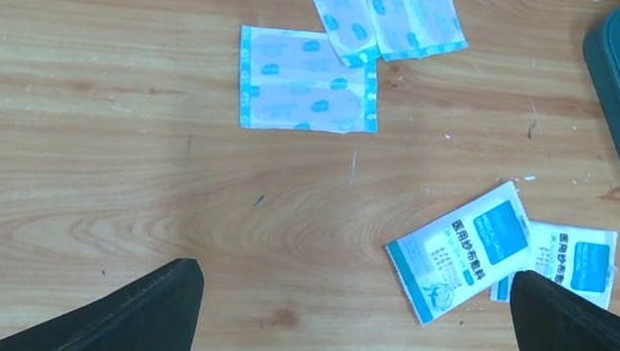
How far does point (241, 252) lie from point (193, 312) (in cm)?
18.8

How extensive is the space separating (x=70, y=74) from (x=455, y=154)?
0.244 m

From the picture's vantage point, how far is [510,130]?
0.376 m

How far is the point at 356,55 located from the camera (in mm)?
354

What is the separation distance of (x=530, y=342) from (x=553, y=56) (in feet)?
1.045

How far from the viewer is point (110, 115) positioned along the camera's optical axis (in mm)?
324

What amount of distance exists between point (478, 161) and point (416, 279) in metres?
0.093

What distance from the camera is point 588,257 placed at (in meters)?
0.378

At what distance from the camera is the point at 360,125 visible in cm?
35.3

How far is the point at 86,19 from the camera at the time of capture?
1.068 ft

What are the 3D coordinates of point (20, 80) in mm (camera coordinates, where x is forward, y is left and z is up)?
(316, 160, 52)

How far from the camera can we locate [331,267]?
13.50 inches

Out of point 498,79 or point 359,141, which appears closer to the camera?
point 359,141

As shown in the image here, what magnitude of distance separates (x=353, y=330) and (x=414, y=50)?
0.619 feet

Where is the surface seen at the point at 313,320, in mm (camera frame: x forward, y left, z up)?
(338, -2, -92)

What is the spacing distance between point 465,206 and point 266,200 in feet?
0.442

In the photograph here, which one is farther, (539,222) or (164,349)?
(539,222)

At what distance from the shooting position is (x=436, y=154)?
14.31 inches

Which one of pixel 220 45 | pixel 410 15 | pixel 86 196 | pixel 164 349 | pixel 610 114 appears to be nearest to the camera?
pixel 164 349

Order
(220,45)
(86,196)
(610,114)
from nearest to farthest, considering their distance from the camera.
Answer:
(86,196), (220,45), (610,114)

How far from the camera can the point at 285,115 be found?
13.53 inches

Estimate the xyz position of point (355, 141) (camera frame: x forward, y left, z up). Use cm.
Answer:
(35.2, -3.0, 2.2)

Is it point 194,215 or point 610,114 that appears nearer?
point 194,215
